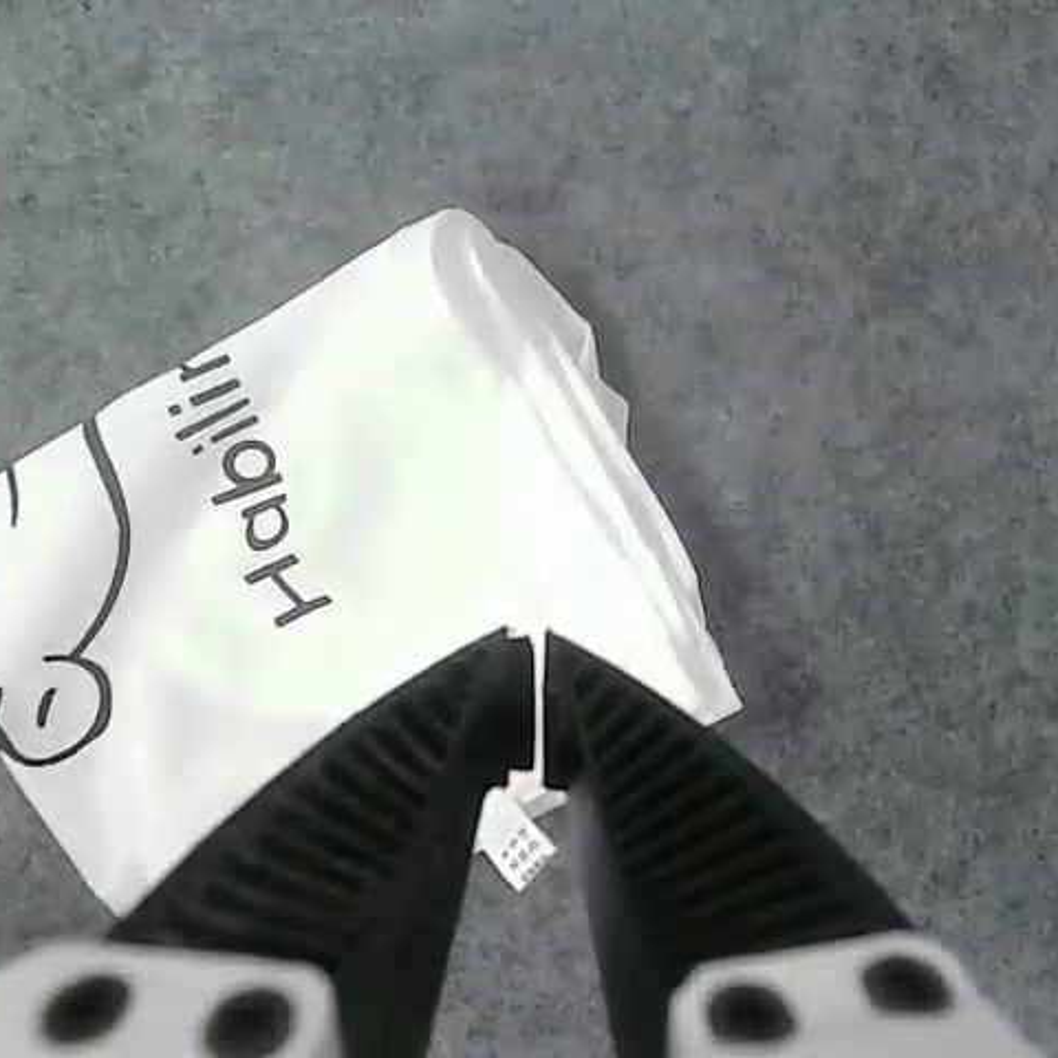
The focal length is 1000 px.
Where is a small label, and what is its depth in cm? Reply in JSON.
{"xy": [514, 843], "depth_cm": 23.0}
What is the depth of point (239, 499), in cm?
24.7
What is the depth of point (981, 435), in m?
0.268
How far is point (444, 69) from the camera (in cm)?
26.3
